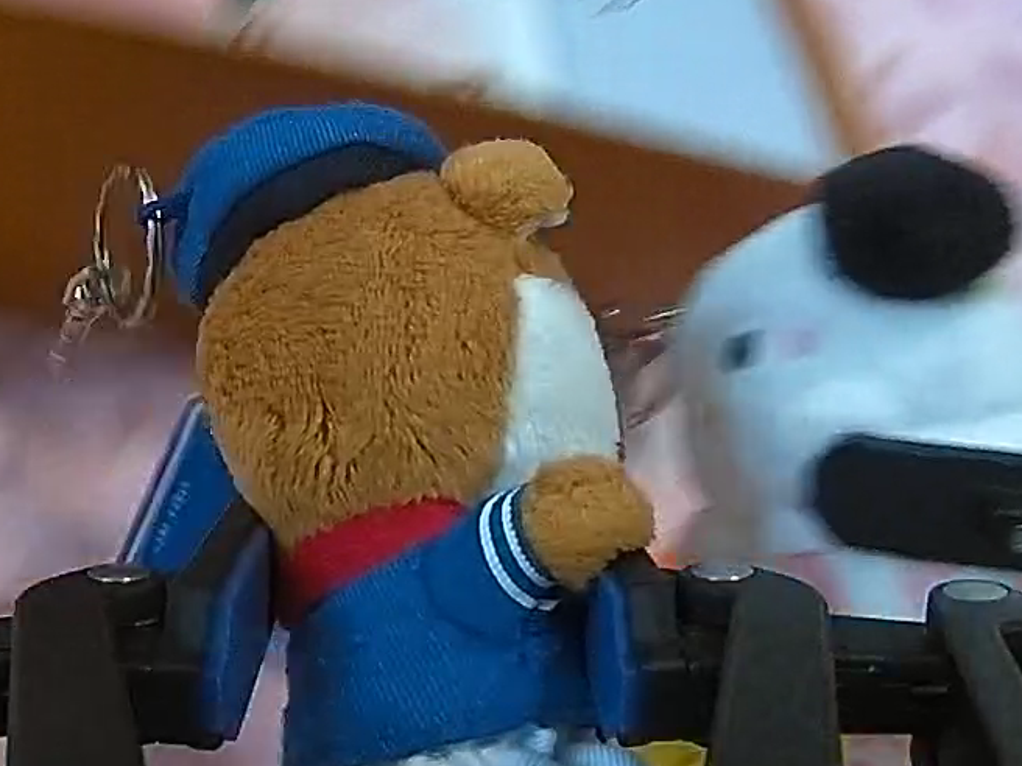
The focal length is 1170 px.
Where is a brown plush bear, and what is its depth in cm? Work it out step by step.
Pixel: (405, 371)
Endpoints: (257, 513), (619, 441)
Size in pixels = √((619 − 257)² + (513 − 441)²) = 369 px
Physical size ≈ 4.3 cm
Distance = focal length × physical size ÷ size in pixels = 1170 × 4.3 ÷ 369 = 13.6 cm
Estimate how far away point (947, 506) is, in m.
0.171
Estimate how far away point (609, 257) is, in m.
0.312
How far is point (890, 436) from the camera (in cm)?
18.1
